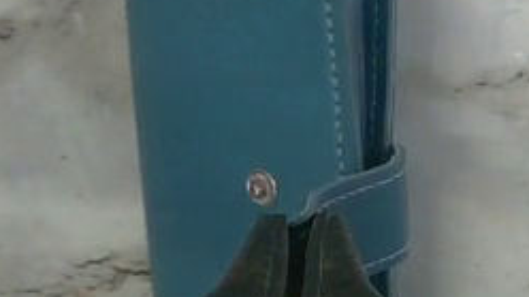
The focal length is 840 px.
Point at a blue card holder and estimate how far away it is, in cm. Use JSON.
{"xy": [261, 48], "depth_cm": 18.0}
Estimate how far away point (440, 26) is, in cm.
20.2
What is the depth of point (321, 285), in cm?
10.7
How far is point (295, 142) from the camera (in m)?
0.181
